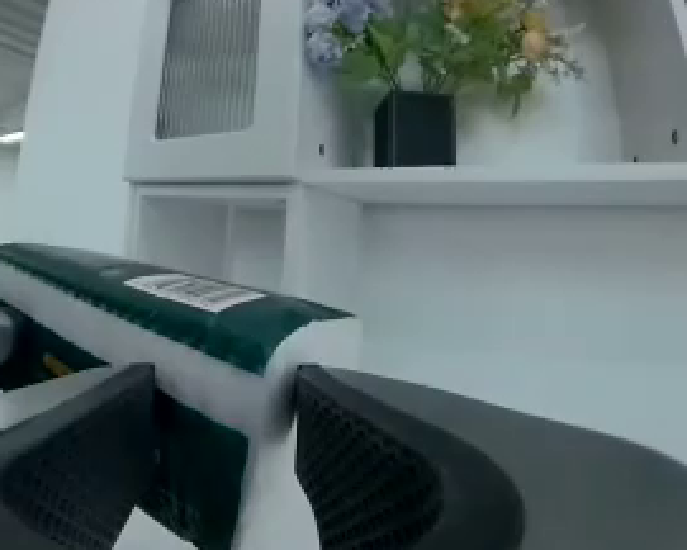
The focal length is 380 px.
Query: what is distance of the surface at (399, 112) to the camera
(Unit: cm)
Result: 46.1 centimeters
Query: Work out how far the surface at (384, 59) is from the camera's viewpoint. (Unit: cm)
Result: 41.8 centimeters
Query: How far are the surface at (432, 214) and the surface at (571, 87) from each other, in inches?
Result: 11.0 inches
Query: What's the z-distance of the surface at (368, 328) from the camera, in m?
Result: 0.647 meters
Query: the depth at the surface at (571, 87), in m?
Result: 0.501 meters
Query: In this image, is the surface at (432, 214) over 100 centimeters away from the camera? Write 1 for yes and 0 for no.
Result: 0
